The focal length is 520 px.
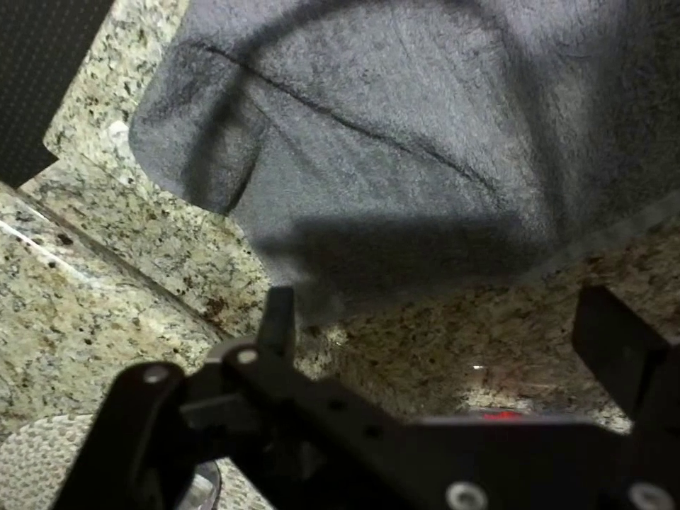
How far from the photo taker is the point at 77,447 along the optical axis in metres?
0.471

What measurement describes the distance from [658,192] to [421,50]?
20.7 centimetres

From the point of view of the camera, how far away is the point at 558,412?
0.529 metres

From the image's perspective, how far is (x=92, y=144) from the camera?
1.431ft

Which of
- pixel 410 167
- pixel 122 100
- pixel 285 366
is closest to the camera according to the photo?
pixel 285 366

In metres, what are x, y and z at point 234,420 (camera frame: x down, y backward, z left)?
(0.036, -0.114, 0.023)

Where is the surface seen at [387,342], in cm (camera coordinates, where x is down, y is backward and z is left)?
(8.6, -51.2, -4.6)

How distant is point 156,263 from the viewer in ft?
1.400

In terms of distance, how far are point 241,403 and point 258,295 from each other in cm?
38.3

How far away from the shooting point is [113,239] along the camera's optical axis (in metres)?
0.411

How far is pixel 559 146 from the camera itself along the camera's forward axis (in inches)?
14.33

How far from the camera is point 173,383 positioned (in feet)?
0.343

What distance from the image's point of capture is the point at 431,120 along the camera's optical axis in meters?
0.350

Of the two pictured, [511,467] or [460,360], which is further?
[460,360]

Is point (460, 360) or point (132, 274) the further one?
point (460, 360)

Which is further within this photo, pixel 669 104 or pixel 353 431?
pixel 669 104

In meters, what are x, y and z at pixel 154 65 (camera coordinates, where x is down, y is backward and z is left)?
(-0.142, -0.391, 0.140)

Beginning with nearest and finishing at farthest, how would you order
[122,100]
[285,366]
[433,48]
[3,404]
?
[285,366]
[433,48]
[122,100]
[3,404]

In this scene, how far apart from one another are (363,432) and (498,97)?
0.306m

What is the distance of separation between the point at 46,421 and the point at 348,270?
304 mm

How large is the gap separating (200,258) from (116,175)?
0.329 ft

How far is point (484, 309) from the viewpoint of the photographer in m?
0.470

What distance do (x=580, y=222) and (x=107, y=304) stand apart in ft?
1.180
